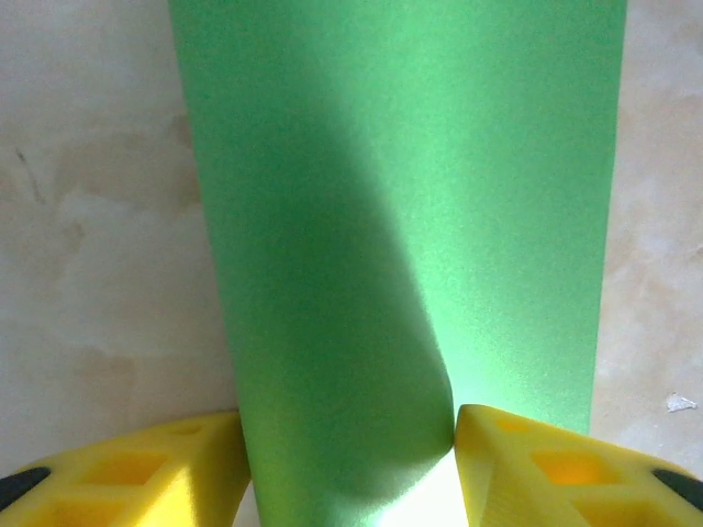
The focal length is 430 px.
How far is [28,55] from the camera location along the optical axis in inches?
2.57

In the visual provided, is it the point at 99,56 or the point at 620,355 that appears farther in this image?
the point at 620,355

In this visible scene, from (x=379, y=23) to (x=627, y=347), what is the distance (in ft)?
0.330

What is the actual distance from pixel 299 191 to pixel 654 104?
8.3cm

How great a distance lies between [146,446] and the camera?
7.2cm

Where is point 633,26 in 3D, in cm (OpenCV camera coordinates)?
(6.0, -5.0, 8.9)

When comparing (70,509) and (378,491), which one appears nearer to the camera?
(70,509)

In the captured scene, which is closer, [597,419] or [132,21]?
[132,21]

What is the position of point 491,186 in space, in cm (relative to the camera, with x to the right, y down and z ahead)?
(2.9, -1.6, 8.6)

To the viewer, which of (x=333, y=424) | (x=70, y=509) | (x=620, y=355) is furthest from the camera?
(x=620, y=355)

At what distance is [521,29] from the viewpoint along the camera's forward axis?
0.080 meters

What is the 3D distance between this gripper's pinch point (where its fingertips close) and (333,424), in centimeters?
1.3

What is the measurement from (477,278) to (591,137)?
3.9cm

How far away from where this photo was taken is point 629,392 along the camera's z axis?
117 mm

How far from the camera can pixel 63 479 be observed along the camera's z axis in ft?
0.204

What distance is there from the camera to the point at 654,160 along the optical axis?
0.099m

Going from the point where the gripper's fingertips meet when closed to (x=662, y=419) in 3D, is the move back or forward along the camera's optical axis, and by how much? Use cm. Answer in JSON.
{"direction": "forward", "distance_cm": 2.9}

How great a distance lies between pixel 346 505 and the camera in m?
0.086

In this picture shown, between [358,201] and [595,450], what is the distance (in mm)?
57

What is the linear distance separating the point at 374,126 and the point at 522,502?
0.063m

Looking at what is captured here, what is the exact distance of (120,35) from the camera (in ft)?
0.222

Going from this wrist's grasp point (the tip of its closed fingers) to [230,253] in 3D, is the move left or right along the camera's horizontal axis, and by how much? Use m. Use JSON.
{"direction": "left", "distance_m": 0.020}

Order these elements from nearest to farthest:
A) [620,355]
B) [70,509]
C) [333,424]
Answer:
[70,509], [333,424], [620,355]

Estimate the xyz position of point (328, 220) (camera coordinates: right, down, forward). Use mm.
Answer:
(-3, -8, 75)

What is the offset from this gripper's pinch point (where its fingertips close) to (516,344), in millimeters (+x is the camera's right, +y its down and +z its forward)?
(38, -17, 3)

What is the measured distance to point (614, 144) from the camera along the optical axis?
0.095 m

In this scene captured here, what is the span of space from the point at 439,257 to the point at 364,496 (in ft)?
0.166
